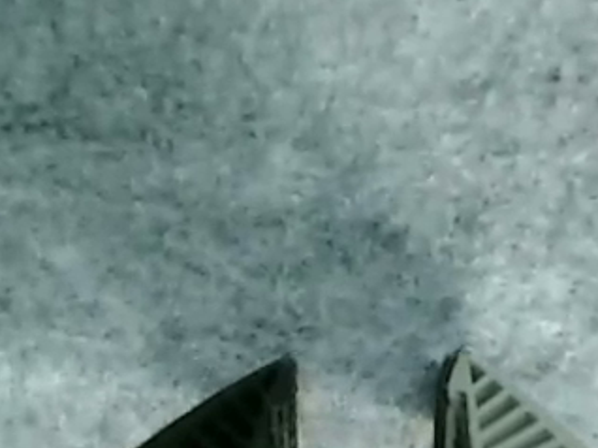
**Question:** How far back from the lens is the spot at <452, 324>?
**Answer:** Approximately 113 mm.

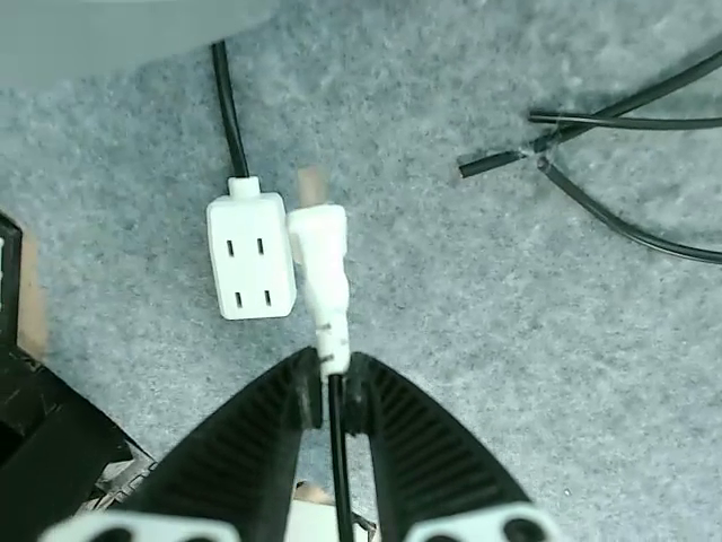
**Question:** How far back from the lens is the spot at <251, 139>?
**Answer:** Approximately 200 mm.

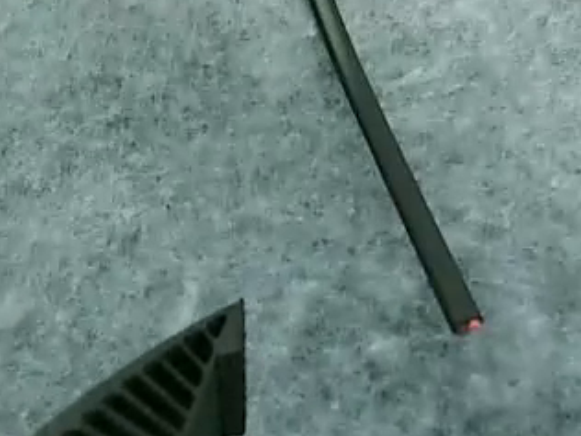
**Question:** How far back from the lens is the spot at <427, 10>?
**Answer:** Approximately 176 mm.

